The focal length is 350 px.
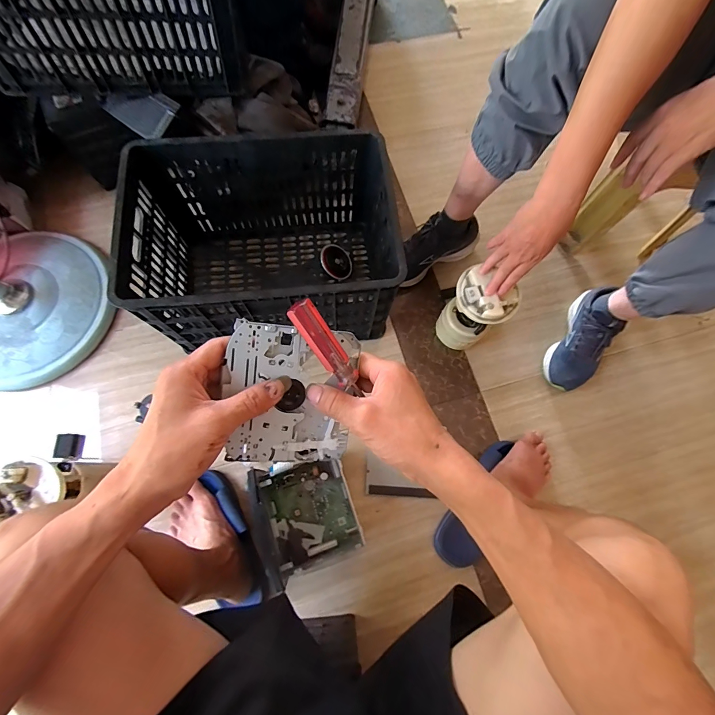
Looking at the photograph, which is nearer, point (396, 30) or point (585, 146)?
point (585, 146)

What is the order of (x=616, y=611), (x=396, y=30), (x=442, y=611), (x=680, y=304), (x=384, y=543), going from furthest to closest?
1. (x=396, y=30)
2. (x=384, y=543)
3. (x=680, y=304)
4. (x=442, y=611)
5. (x=616, y=611)

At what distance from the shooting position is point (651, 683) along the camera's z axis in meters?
0.215

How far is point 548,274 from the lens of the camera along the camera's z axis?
36.18 inches

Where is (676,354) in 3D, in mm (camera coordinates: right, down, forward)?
(788, -8, 862)

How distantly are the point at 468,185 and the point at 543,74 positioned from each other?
0.225m

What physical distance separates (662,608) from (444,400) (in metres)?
0.551

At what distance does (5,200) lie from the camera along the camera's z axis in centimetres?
80.0

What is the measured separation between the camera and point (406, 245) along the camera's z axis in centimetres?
83.9

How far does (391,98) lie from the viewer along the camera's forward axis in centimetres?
105.8

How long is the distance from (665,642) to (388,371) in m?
0.255

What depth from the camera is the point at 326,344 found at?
11.69 inches

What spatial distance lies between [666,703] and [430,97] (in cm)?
132.6

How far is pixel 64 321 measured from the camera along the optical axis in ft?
2.557

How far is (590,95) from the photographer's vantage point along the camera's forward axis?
41.5cm

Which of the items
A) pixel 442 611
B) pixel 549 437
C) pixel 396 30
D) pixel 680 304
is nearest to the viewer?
pixel 442 611

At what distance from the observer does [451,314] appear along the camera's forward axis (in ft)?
2.519

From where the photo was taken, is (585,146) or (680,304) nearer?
(585,146)

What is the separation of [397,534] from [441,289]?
1.900 feet

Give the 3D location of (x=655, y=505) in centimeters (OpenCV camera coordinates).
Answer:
(65.5, 32.5, 76.6)

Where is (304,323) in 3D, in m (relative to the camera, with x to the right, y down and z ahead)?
(-0.043, -0.027, 0.284)

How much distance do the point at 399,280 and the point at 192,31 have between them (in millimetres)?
601

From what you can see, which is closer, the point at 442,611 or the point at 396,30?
the point at 442,611
